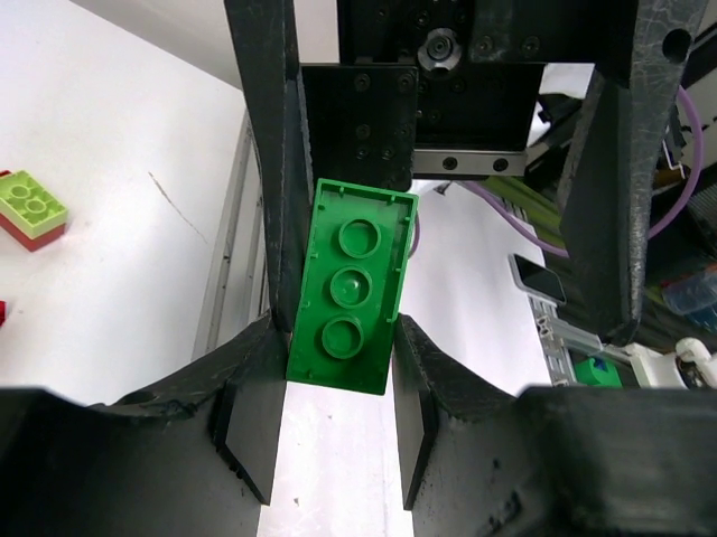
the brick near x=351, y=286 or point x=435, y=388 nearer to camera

Point x=435, y=388

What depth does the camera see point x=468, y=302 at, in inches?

About 27.4 inches

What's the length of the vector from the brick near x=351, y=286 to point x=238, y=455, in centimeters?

About 6.5 centimeters

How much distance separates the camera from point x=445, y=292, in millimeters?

About 671 millimeters

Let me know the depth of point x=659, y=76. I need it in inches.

About 4.4 inches

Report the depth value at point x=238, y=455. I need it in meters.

About 0.080 meters

